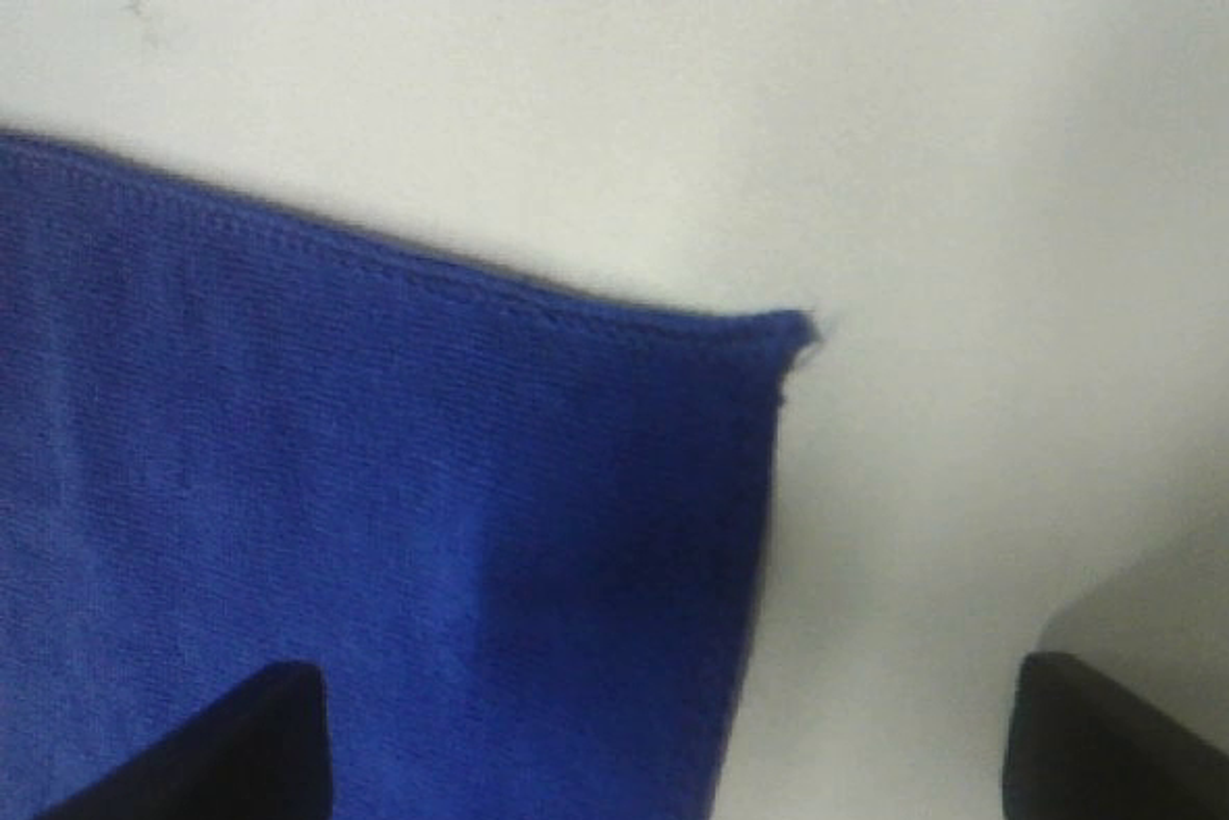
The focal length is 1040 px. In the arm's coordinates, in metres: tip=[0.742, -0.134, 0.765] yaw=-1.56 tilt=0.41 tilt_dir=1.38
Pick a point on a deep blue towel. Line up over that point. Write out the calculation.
Deep blue towel: pixel (468, 490)
Spot straight below the gripper: (711, 676)
Offset right in the picture ~ -0.035 m
Offset up in the picture ~ 0.020 m
Picture right, in the arm's axes = (cos(yaw), sin(yaw)) = (cos(-1.56), sin(-1.56)) = (0.011, -1.000)
Picture up, in the arm's axes = (-sin(yaw), cos(yaw)) = (1.000, 0.011)
Move = offset right * picture right + offset up * picture up = -0.035 * (0.011, -1.000) + 0.020 * (1.000, 0.011) = (0.020, 0.035) m
Target = tip + move = (0.742, -0.134) + (0.020, 0.035) = (0.762, -0.099) m
Distance to move = sqrt(0.020**2 + 0.035**2) = 0.040 m
Lined up to begin with (within 0.02 m)? 0.040 >= 0.02, so no
